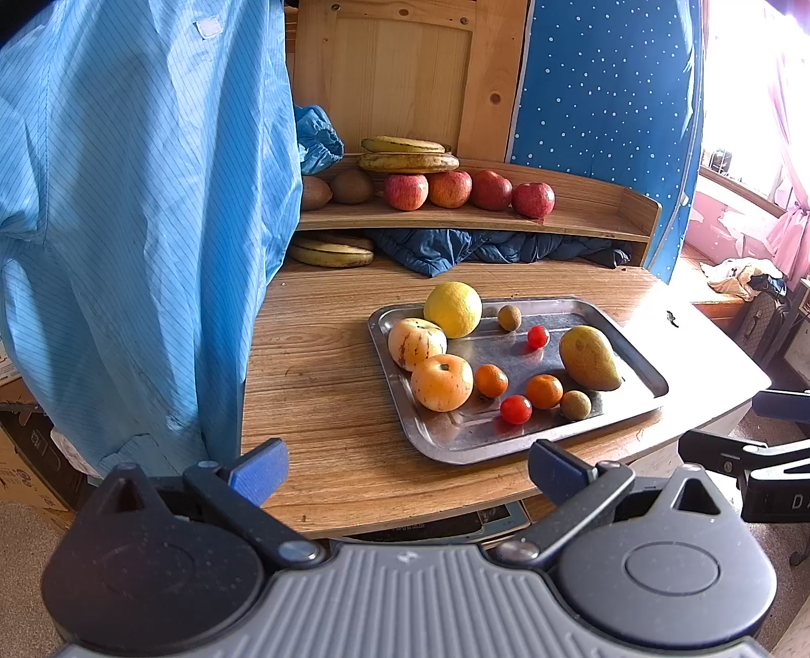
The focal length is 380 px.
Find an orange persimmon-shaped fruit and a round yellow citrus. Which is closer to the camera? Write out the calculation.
Orange persimmon-shaped fruit: pixel (443, 378), depth: about 27.3 cm
Round yellow citrus: pixel (454, 304), depth: about 34.3 cm
Comparison: 27.3 < 34.3
Closer: orange persimmon-shaped fruit
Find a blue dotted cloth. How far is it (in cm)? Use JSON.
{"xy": [608, 99], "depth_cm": 48.9}
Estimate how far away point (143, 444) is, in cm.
31.1
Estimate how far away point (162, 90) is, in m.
0.161
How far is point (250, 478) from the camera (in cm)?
10.1
